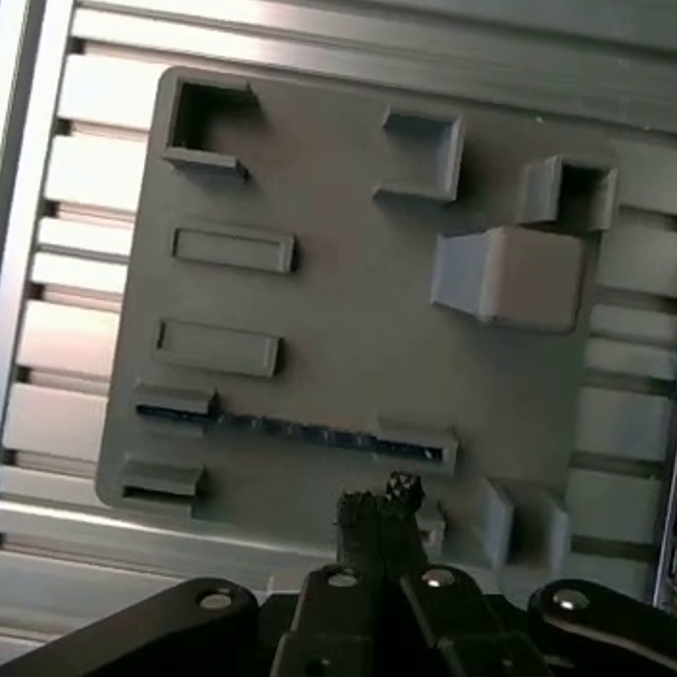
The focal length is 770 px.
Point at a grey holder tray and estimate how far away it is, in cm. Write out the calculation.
Position in the image: (349, 318)
Endpoints: (128, 291), (581, 355)
Size in pixels = sqrt((581 - 128)^2 + (355 - 291)^2) = 457 px
Real size ≈ 21.4 cm
Distance = focal length * real size / size in pixels = 770 * 21.4 / 457 = 36.1 cm
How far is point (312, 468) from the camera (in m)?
0.35
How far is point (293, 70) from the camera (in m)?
0.37
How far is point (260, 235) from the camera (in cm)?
34.5
